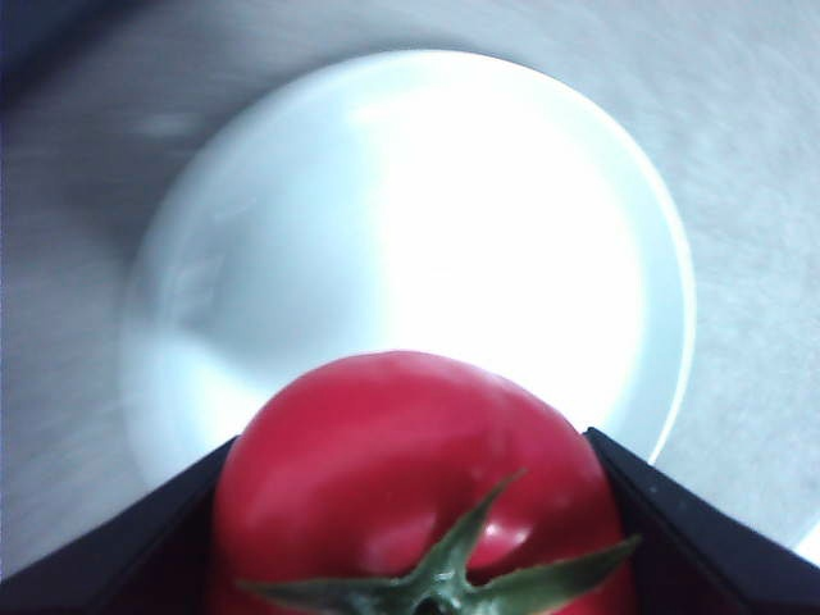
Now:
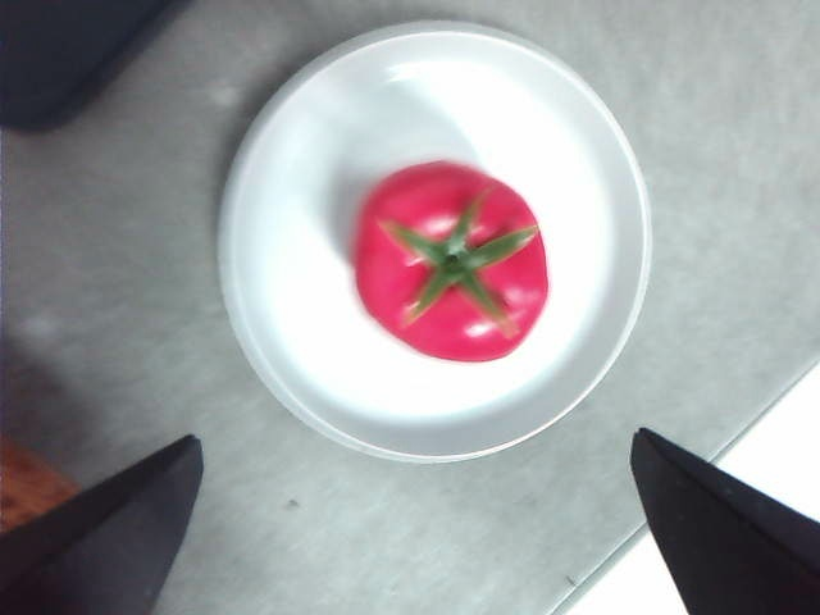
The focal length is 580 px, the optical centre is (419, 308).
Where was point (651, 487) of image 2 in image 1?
on the gripper
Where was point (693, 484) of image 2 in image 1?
on the gripper
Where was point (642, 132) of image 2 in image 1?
[678, 190]
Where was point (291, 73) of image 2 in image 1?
[249, 100]
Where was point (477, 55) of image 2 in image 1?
[487, 87]
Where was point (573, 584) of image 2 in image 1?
out of view
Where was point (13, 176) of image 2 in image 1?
out of view
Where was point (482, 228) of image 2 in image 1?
moved
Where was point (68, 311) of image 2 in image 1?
out of view
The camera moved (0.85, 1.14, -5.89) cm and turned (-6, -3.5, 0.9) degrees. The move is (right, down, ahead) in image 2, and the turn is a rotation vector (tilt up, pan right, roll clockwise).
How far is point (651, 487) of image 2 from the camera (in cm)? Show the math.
Match in image 1: it moves with the camera, so can't triangulate
Estimated depth ≈ 11.1 cm
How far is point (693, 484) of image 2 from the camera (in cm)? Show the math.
Match in image 1: it moves with the camera, so can't triangulate
Estimated depth ≈ 9.7 cm
